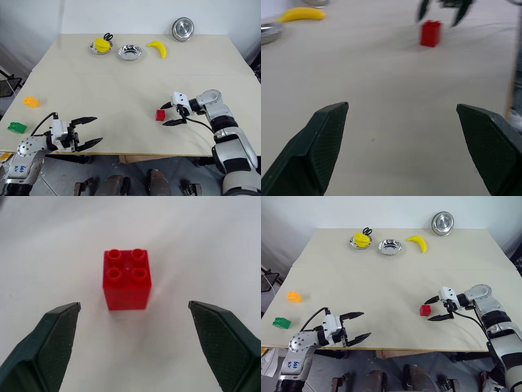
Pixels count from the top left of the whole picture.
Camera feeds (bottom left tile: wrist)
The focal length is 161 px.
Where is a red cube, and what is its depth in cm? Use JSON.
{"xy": [127, 279], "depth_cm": 11.2}
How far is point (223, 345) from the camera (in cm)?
6.9
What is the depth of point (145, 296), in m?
0.119
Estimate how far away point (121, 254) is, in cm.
11.8
